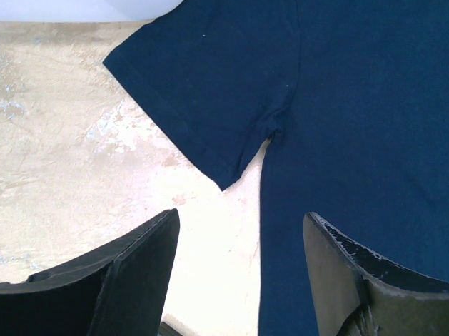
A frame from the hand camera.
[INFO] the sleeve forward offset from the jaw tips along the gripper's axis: 19 centimeters
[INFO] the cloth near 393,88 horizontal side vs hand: Right
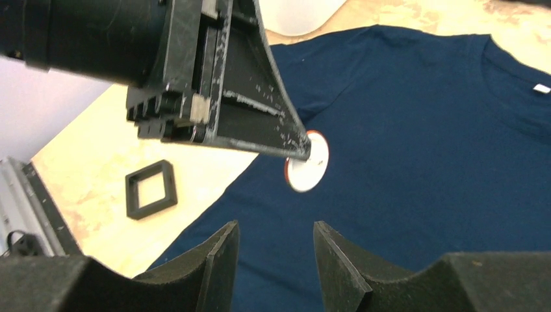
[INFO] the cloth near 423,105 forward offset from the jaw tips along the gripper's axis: 23 centimeters
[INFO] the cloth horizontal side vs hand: Right
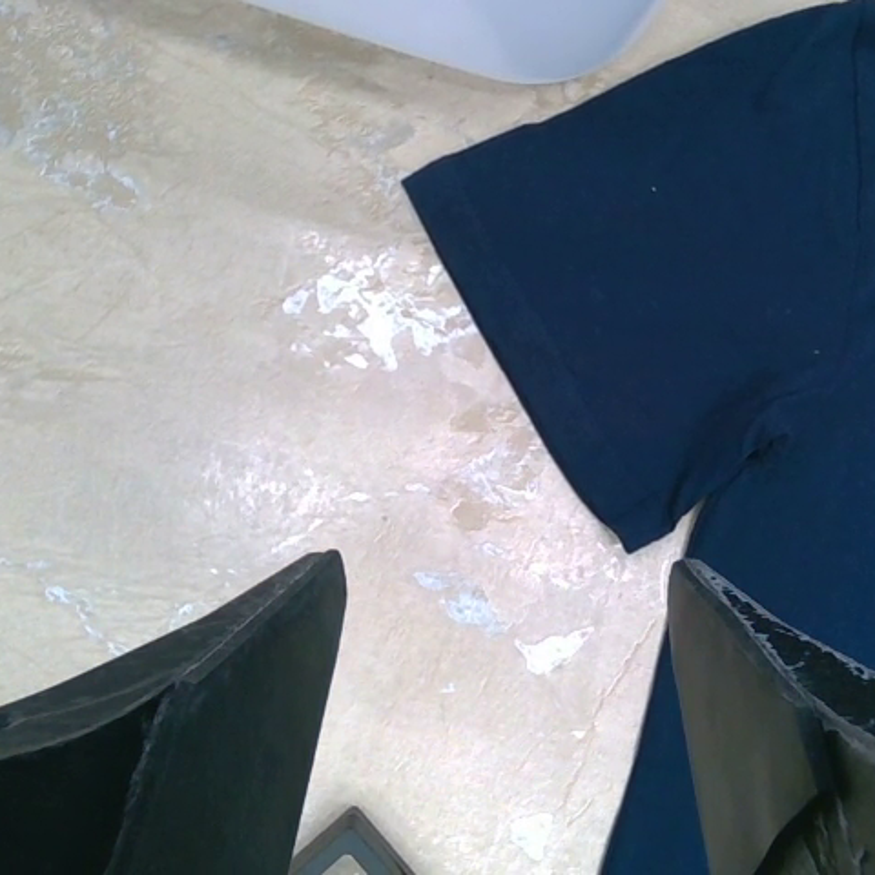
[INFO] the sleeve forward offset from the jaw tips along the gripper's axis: 21 centimeters
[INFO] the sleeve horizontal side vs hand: Right
